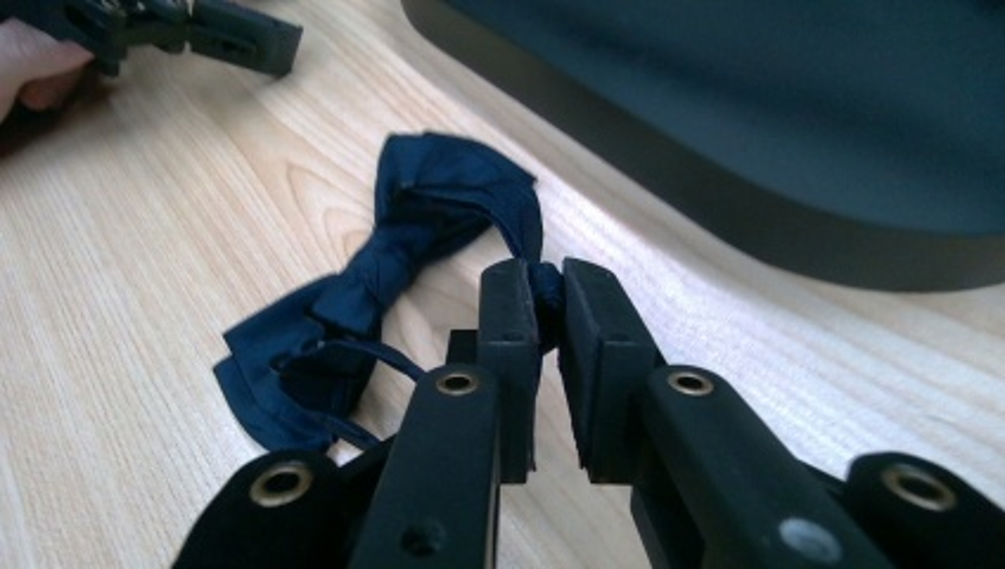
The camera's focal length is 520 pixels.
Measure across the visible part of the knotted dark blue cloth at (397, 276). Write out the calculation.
Physical size ≈ 11.8 cm
Edges: (230, 405), (529, 176)
Size in the image = √((529 - 230)² + (405 - 176)²) = 377 px
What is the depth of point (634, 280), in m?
0.155
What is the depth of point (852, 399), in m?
0.130
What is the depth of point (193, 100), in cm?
23.1
